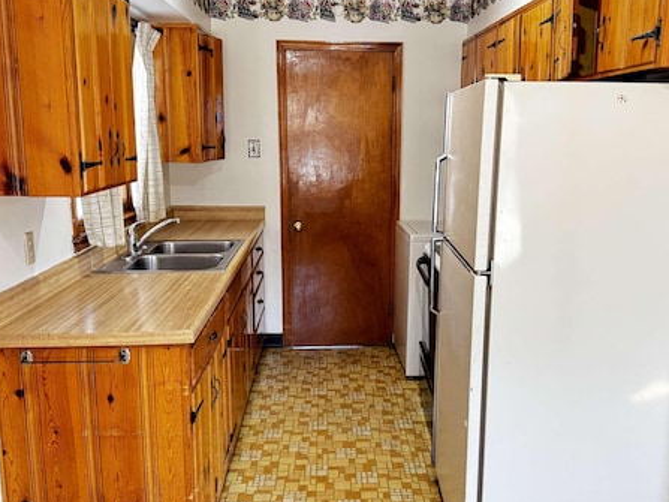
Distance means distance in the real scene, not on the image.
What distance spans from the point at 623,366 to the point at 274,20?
313cm

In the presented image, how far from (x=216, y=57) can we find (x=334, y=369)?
2062mm

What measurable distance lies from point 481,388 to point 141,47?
237 centimetres

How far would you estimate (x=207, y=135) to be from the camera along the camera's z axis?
3780mm

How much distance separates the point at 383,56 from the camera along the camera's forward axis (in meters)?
4.22

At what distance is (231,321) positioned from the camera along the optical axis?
278cm

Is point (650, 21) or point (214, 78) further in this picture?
point (214, 78)

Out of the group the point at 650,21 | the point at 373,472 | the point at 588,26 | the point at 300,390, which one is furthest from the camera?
the point at 300,390

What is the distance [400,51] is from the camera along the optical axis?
420 centimetres

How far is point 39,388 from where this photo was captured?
1.93 m

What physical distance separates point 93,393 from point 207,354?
0.41m

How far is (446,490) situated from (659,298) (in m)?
1.09

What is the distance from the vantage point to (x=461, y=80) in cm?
417

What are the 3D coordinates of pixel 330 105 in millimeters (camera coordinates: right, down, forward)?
(-27, -961, 4258)

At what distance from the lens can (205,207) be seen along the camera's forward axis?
14.2 ft

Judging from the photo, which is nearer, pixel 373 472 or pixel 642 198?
pixel 642 198

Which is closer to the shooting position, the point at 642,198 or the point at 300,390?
the point at 642,198

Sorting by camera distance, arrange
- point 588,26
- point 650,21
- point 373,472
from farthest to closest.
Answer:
point 373,472
point 588,26
point 650,21

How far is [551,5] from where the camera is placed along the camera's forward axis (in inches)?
100

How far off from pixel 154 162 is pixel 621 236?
2423mm

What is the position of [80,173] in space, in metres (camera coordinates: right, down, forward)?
(-0.71, -0.22, 1.82)

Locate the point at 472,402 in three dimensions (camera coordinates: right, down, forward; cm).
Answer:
(43, 48, 200)

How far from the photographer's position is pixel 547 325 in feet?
6.27
